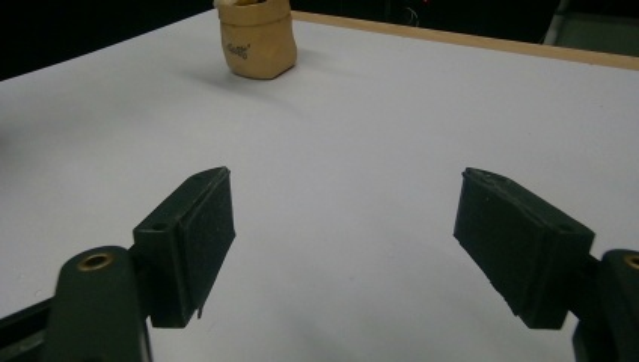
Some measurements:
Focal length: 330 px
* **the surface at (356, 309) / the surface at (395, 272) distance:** 3 centimeters.
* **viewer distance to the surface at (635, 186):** 19 centimeters.
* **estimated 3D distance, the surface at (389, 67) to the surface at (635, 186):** 23 centimeters.
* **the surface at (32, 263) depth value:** 19 centimeters.
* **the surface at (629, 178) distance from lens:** 20 centimeters.
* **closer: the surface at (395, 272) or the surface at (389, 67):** The surface at (395, 272).
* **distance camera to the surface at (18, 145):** 30 centimeters.
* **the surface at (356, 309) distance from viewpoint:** 15 centimeters.
